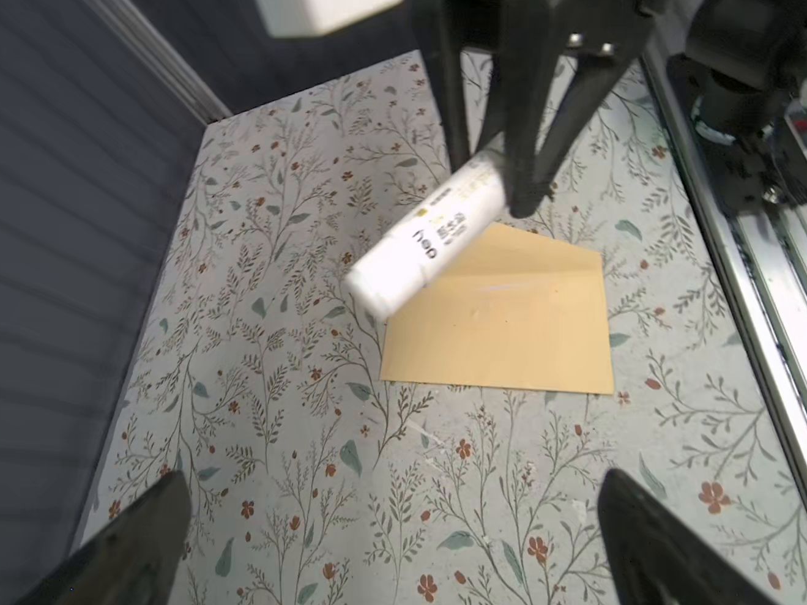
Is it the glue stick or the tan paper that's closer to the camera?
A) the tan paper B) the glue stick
B
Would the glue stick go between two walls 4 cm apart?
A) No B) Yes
B
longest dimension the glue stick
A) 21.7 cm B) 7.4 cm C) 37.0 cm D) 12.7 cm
B
